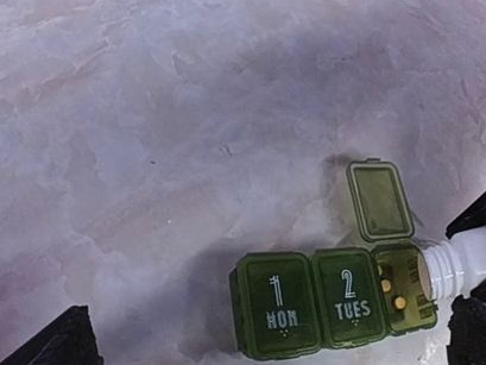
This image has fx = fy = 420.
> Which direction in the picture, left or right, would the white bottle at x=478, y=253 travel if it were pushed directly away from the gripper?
right
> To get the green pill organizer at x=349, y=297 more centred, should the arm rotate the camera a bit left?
no
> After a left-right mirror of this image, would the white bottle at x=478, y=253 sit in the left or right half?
left
